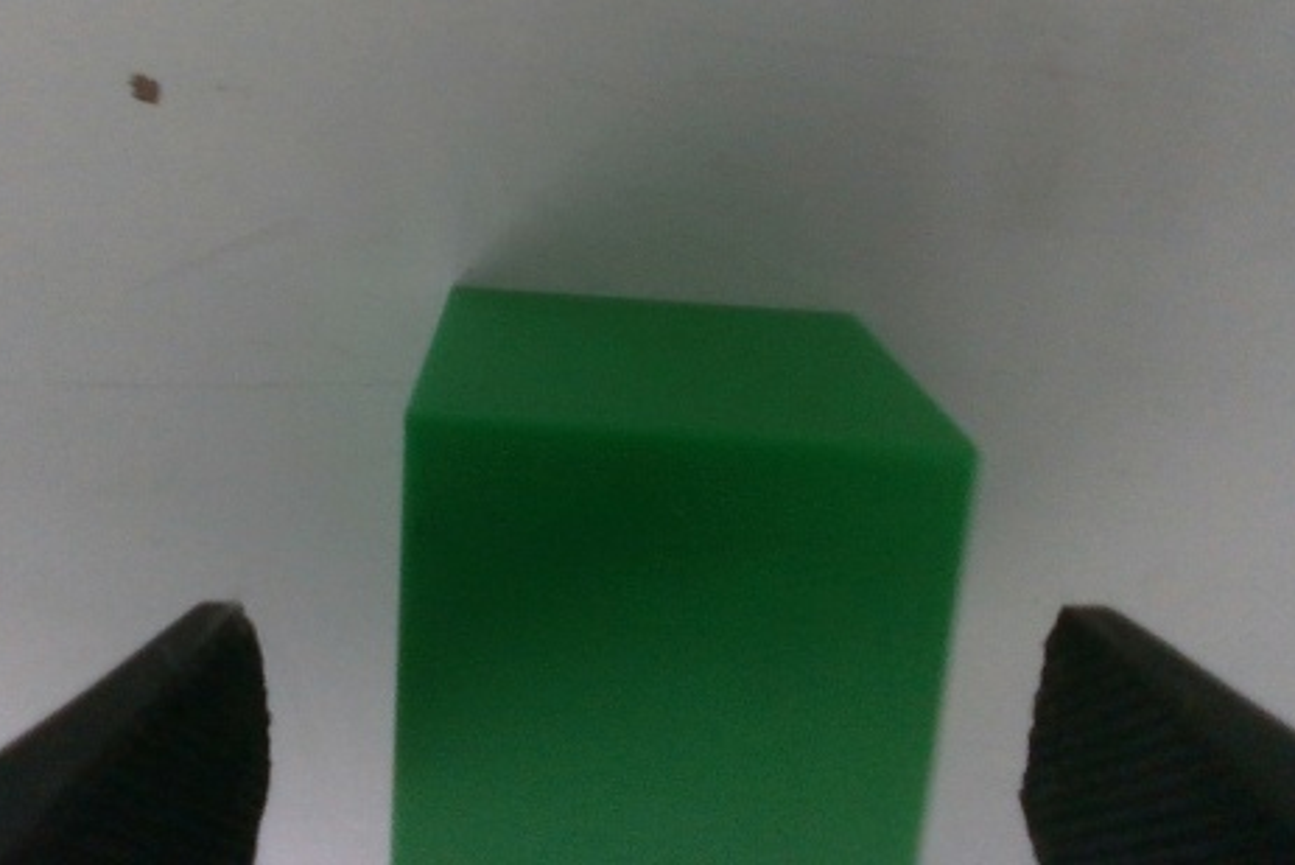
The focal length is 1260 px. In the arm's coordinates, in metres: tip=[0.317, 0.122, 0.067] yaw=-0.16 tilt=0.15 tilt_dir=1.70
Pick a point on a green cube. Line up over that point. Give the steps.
Green cube: pixel (681, 572)
Going straight down, the gripper lands at: (652, 683)
Error right in the image ≈ 0.002 m
Error up in the image ≈ 0.011 m
Image right, in the arm's axes = (cos(yaw), sin(yaw)) = (cos(-0.16), sin(-0.16)) = (0.987, -0.159)
Image up, in the arm's axes = (-sin(yaw), cos(yaw)) = (0.159, 0.987)
Move = error right × image right + error up × image up = 0.002 × (0.987, -0.159) + 0.011 × (0.159, 0.987) = (0.004, 0.011) m
Target = tip + move = (0.317, 0.122) + (0.004, 0.011) = (0.321, 0.133) m
Distance to move = √(0.004² + 0.011²) = 0.012 m
Lined up before the move (within 0.02 m)? 0.012 < 0.02, so yes
